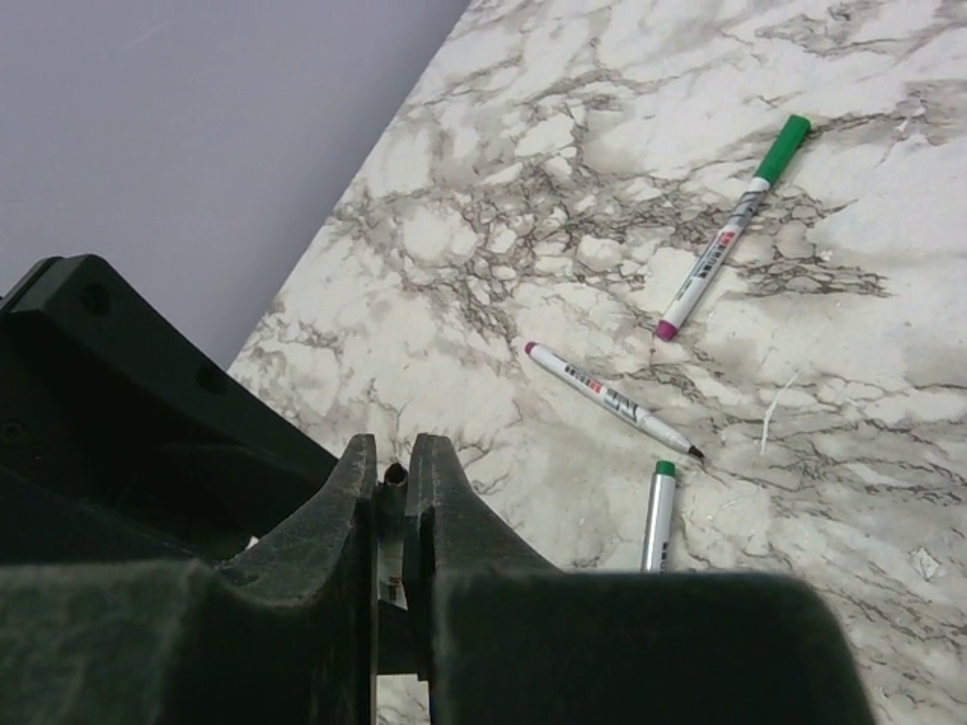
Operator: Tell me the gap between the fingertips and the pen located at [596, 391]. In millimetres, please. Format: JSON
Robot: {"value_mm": 224}
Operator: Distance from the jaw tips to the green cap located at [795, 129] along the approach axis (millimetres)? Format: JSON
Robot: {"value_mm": 233}
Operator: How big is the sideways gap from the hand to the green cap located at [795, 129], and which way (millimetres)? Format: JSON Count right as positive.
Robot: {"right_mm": 201}
